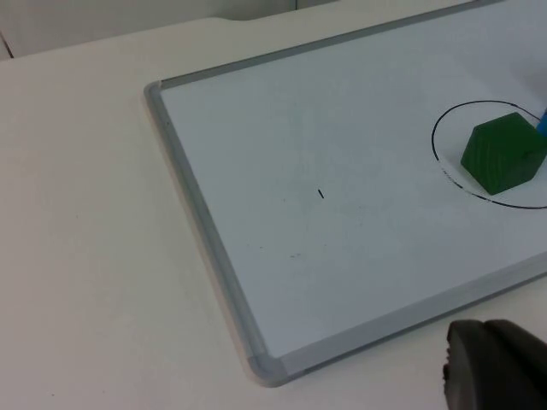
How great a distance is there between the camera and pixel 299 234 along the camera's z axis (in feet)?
1.55

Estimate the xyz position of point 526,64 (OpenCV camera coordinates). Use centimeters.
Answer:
(29.7, -17.9, 63.2)

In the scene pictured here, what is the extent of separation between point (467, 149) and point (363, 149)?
0.327 ft

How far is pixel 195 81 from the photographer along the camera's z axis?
0.62 m

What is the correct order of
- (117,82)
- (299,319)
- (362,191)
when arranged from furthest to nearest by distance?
1. (117,82)
2. (362,191)
3. (299,319)

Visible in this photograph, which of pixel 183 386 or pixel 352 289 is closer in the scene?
pixel 183 386

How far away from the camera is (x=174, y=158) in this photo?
541 millimetres

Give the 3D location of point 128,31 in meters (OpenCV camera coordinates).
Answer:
(-0.194, -0.240, 0.692)

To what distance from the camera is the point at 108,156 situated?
0.55 meters

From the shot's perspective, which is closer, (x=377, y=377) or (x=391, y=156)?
(x=377, y=377)

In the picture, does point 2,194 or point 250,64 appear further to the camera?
point 250,64

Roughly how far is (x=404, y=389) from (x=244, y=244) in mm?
179

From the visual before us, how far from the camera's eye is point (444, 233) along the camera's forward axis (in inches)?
18.55

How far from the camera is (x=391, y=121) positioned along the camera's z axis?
22.39 inches

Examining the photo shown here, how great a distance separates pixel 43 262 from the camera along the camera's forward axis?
1.514 ft

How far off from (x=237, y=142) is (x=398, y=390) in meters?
0.30

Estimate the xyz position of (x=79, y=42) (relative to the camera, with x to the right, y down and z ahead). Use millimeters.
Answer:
(-253, -221, 679)

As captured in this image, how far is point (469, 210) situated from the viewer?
0.49m

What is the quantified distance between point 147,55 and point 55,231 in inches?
11.08

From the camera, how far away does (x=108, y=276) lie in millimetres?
451

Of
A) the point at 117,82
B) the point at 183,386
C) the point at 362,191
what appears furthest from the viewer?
the point at 117,82

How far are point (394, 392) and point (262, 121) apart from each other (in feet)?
1.04

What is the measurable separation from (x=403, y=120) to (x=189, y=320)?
316mm
